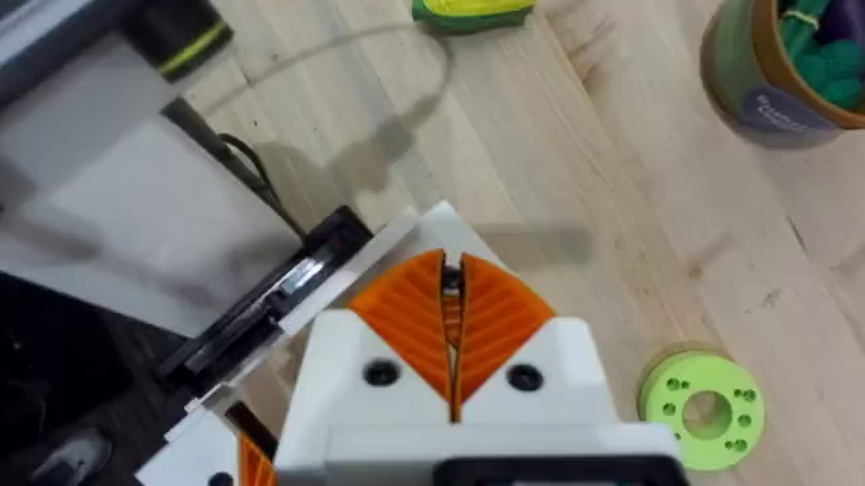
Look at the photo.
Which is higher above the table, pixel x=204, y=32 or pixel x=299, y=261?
It's pixel x=204, y=32.
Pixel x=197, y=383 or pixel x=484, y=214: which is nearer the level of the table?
It's pixel x=484, y=214.
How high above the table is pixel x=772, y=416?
Its height is 0.0 cm.
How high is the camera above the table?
The camera is at 38.3 cm.
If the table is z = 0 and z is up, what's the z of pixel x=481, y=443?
Its height is 30.7 cm.
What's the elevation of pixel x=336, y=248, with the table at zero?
Its height is 18.6 cm.
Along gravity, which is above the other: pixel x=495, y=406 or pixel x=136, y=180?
It's pixel x=495, y=406.
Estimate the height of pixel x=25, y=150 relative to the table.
It's 27.4 cm up.
